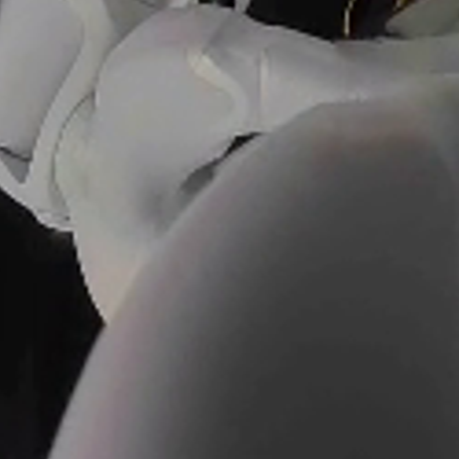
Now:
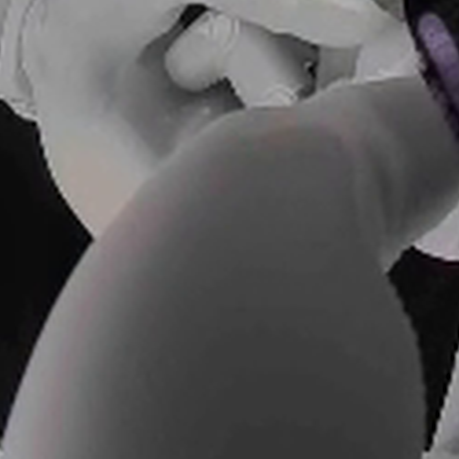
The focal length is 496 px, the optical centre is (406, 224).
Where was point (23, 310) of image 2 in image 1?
[24, 366]
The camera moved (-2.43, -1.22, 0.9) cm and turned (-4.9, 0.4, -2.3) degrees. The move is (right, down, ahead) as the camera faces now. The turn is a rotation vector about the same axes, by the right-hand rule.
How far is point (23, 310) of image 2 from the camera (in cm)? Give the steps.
In image 1: (24, 366)
Lens distortion: too large to triangulate
Estimated depth: about 111.7 cm
